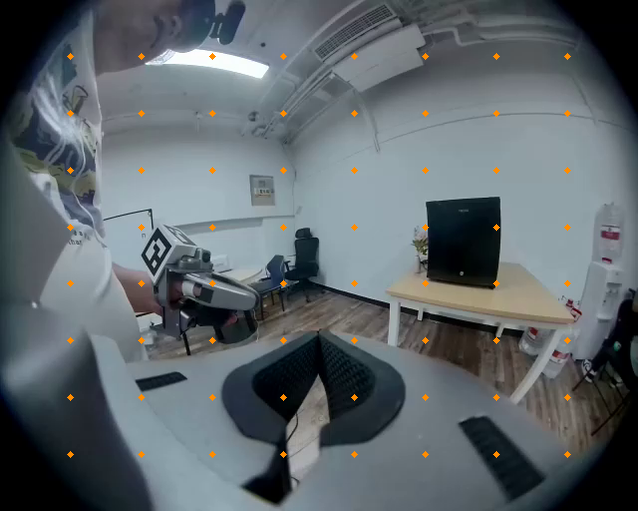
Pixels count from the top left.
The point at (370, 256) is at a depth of 2.00 metres.
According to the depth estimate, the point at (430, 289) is 0.73 metres from the camera.
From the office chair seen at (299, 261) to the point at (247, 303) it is 2.65 metres.
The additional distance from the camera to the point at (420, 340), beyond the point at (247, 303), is 1.05 metres.
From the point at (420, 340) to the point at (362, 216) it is 1.62 metres.
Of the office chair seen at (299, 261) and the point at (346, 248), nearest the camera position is the point at (346, 248).
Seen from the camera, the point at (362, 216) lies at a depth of 1.96 metres.
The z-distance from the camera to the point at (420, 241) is 0.94 metres.
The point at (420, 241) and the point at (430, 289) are 0.37 metres apart.
